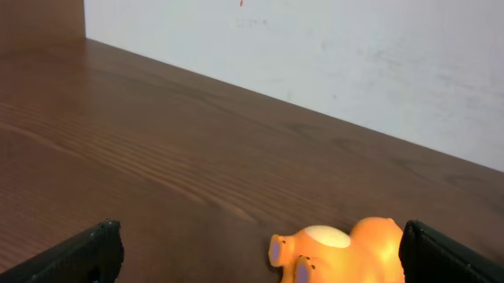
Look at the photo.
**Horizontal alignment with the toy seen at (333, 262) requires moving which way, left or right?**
right

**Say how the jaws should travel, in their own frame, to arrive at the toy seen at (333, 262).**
58 millimetres right, 109 millimetres down, 81 millimetres forward

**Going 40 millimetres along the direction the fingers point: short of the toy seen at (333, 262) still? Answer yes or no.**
yes

